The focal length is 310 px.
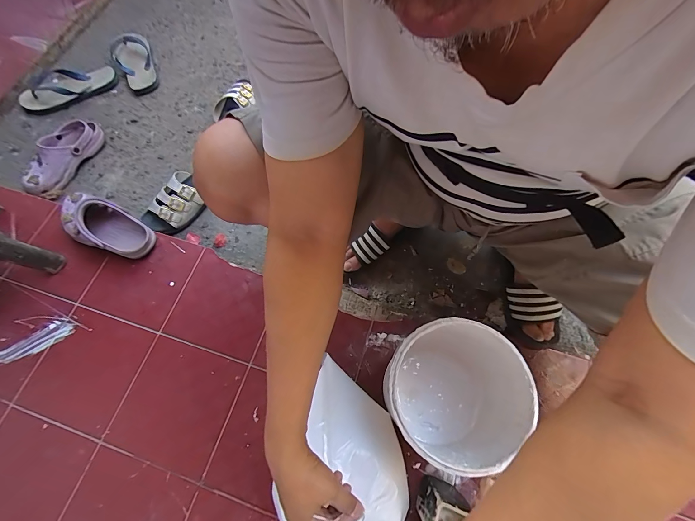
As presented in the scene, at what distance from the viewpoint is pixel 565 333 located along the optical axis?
645 mm

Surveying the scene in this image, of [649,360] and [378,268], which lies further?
[378,268]

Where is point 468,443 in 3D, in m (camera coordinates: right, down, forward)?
(0.198, 0.301, 0.510)

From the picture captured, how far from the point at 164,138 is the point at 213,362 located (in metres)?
0.66

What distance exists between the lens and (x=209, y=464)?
1.787ft

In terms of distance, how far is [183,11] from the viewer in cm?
114.6

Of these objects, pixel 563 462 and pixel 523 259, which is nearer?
pixel 563 462

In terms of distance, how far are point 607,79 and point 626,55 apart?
12 millimetres

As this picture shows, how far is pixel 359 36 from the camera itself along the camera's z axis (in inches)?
8.48

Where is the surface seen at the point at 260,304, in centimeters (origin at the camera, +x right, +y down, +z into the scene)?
(-18.0, 9.2, 64.4)

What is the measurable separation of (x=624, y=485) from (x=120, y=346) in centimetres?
76.6

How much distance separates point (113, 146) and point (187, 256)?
0.48 m

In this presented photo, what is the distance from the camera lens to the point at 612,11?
0.15 metres

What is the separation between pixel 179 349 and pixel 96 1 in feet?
4.57

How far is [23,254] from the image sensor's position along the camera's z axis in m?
0.63

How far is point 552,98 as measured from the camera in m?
0.19

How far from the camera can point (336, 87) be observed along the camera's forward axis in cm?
25.8

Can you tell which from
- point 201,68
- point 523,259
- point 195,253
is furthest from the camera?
point 201,68

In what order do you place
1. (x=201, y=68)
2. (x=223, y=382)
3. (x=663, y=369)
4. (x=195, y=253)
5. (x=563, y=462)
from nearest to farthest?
(x=663, y=369) → (x=563, y=462) → (x=223, y=382) → (x=195, y=253) → (x=201, y=68)

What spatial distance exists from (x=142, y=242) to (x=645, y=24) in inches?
30.95

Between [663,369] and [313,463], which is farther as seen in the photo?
[313,463]

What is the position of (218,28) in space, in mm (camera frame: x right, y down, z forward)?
(-456, -821, 1099)

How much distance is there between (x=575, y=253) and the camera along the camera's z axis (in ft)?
1.24
